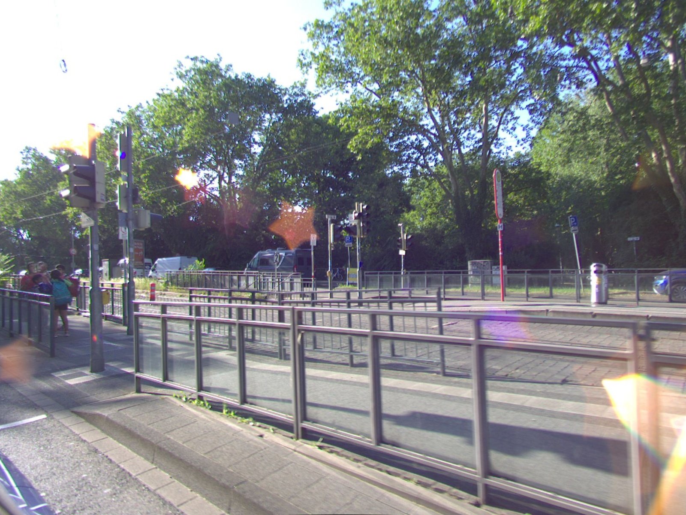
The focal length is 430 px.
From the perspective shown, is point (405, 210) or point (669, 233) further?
point (405, 210)

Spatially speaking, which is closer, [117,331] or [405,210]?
[117,331]

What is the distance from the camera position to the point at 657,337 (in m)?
8.34

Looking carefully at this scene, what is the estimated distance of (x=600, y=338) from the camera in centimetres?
838

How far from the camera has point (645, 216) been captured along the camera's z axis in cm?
2257

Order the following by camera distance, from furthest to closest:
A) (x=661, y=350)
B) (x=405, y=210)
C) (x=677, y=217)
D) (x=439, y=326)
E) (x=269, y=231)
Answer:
(x=405, y=210)
(x=269, y=231)
(x=677, y=217)
(x=439, y=326)
(x=661, y=350)

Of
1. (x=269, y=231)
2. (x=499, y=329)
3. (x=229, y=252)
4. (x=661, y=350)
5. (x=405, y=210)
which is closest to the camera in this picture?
(x=661, y=350)

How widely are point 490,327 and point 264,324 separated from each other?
19.0ft

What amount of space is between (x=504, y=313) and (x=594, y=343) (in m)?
2.99

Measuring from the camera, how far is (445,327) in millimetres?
10246

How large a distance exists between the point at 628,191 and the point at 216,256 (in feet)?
116

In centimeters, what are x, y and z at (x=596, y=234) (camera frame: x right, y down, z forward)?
(2346, -208, 3957)

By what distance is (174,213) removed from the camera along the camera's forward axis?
3761 cm

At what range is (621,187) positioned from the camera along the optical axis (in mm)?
25548

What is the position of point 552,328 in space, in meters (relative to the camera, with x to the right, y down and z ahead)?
(4.74, 1.57, 9.68)

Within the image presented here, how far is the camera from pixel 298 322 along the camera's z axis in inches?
466

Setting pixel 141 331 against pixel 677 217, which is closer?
pixel 141 331

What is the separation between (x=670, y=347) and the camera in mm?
7378

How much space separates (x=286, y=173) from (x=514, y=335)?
4298 cm

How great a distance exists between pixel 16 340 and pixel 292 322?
6091mm

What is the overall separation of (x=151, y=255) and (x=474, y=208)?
38995 mm

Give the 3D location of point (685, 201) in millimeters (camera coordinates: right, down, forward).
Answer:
(18267, -2879, 22809)

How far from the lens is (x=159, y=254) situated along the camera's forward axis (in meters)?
52.3
